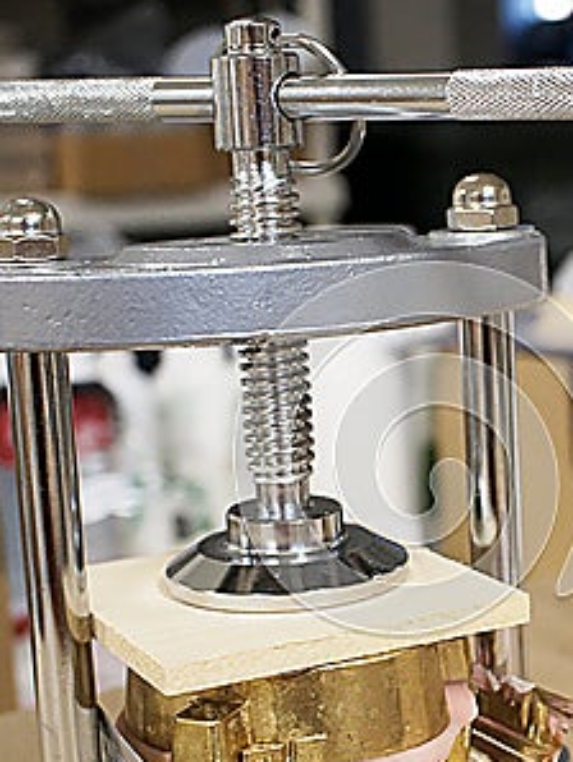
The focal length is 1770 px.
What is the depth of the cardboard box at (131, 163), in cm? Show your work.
Edge pixels: (54, 166), (227, 159)
Actual size ≈ 23.5 cm
Size in pixels = √((227 - 54)² + (166 - 159)²) = 173 px
Depth = focal length × actual size / size in pixels = 1770 × 23.5 / 173 = 240.4 cm
